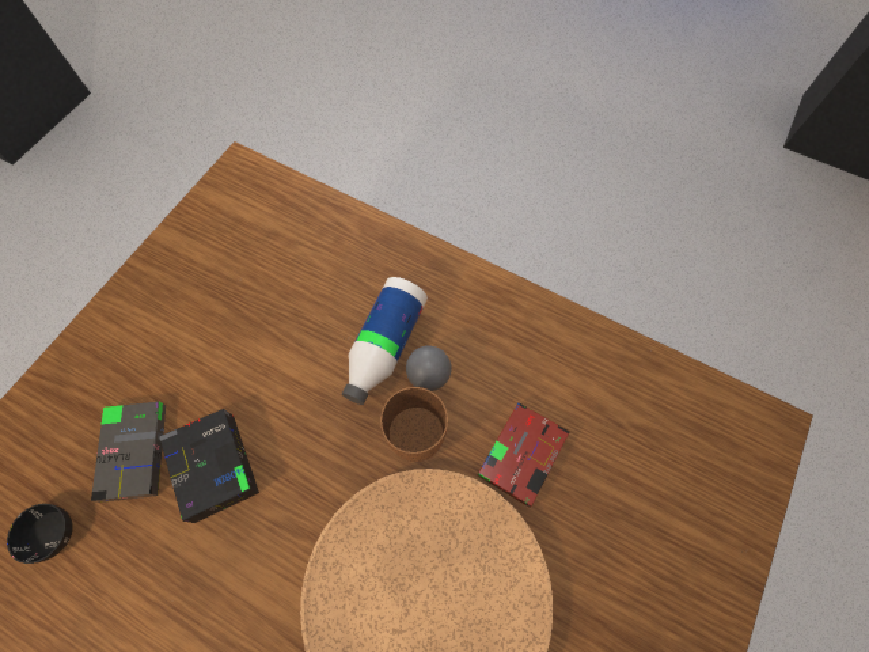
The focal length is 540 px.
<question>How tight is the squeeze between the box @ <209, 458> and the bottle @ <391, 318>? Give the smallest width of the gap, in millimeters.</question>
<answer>133</answer>
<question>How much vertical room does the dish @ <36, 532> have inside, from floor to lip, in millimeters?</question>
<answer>23</answer>
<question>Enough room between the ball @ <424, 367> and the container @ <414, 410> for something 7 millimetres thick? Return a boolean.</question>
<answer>true</answer>
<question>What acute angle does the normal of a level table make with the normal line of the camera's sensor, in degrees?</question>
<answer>24</answer>
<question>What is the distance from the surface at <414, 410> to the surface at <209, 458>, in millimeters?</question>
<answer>244</answer>
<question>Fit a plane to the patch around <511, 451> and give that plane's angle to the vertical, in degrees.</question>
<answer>90</answer>
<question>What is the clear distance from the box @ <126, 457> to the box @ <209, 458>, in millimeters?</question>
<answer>12</answer>
